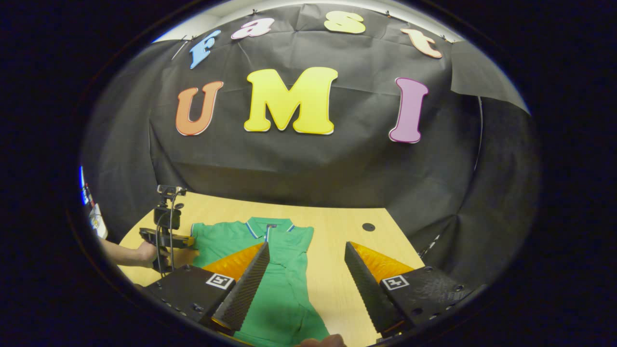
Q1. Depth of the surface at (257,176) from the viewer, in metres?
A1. 0.600 m

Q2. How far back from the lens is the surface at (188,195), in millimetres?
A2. 610 mm

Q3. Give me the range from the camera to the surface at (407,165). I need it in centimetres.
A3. 56.3 cm

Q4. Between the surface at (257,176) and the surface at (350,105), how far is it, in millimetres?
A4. 473 mm

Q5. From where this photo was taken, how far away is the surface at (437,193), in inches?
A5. 21.2 in

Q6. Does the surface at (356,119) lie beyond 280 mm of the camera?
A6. yes

